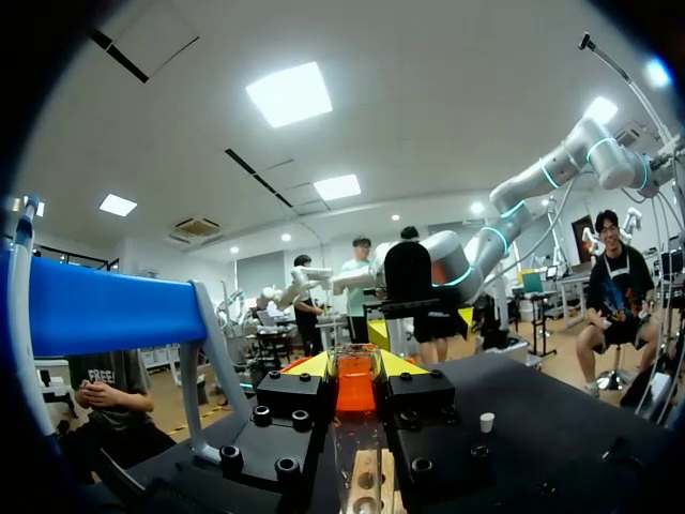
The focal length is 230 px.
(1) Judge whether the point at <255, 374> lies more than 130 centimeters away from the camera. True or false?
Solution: true
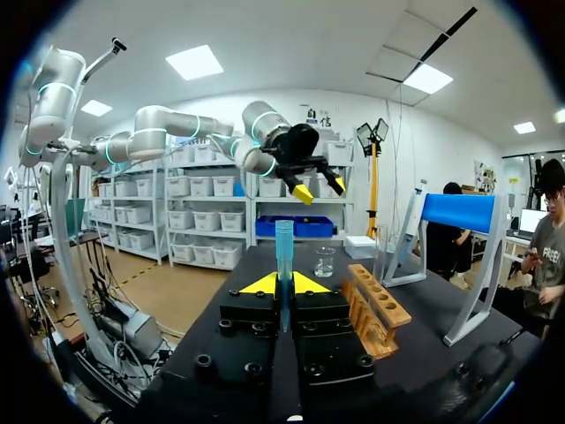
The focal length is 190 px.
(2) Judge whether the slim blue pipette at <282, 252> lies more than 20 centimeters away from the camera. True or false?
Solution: false
